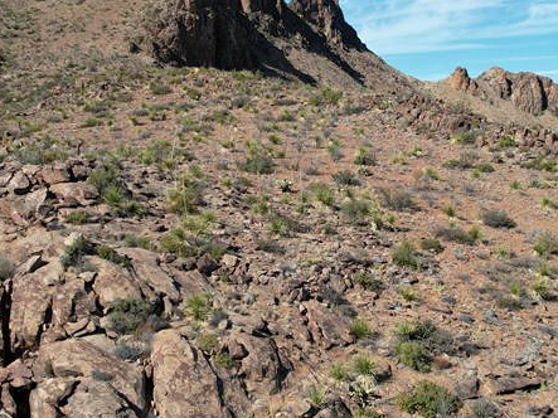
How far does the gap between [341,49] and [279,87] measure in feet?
152

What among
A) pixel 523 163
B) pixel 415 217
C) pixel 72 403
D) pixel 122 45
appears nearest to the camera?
pixel 72 403

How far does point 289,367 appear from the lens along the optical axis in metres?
9.40

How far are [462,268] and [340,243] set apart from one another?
290cm

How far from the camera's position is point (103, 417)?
7.98 m

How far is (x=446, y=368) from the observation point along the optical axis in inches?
385

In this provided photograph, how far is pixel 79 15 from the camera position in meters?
48.9

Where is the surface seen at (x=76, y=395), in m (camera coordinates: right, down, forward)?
(-2.92, 2.71, 8.28)

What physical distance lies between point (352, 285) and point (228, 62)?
1442 inches

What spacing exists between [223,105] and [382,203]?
37.4 ft

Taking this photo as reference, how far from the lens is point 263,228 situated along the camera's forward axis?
13.9 metres

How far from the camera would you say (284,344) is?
9.90 m

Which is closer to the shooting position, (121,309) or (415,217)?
(121,309)

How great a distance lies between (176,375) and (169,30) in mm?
35629

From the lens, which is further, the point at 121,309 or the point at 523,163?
the point at 523,163

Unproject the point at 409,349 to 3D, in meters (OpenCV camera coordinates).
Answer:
(2.29, 2.45, 9.93)

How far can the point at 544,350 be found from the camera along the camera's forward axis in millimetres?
10388

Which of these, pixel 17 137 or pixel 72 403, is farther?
pixel 17 137

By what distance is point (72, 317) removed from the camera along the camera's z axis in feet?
32.6

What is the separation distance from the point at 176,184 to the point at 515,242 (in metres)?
9.22

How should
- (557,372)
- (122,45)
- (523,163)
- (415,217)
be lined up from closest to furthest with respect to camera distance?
(557,372) < (415,217) < (523,163) < (122,45)

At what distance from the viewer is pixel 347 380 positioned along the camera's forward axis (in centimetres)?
927

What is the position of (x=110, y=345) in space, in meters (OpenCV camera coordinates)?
(-2.74, 2.23, 9.36)
